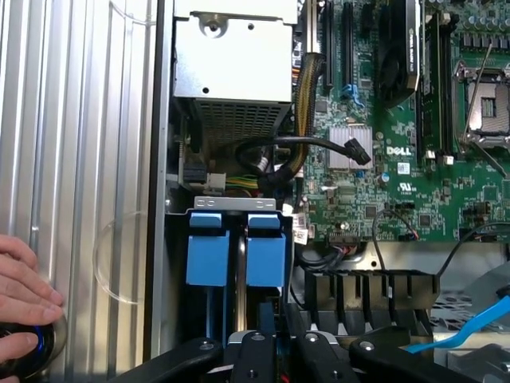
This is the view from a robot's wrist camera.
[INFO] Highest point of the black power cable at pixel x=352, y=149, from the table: 104 millimetres
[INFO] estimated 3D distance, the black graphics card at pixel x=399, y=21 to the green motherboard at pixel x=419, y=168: 143 millimetres
